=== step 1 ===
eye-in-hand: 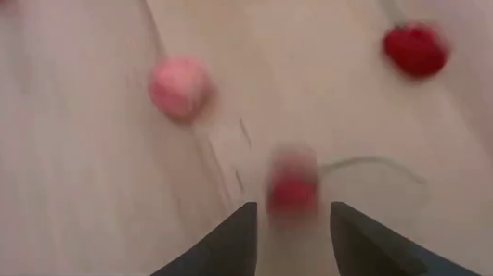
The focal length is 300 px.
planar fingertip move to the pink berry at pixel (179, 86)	0.05 m left and 0.04 m up
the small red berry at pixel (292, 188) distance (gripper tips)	0.02 m
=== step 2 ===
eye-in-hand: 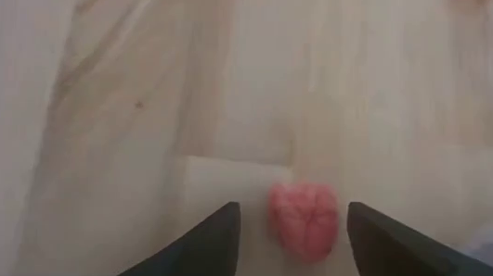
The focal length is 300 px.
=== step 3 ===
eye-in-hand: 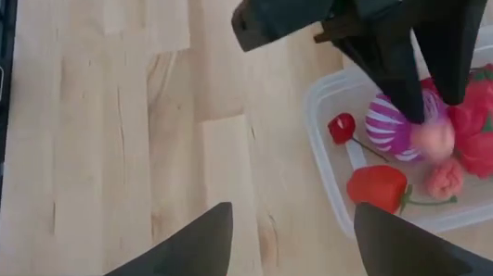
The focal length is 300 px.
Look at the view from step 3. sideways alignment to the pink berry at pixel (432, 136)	0.10 m right
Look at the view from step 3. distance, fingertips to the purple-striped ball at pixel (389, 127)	0.13 m
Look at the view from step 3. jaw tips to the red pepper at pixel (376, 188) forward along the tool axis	0.10 m
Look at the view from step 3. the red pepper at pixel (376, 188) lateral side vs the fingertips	right
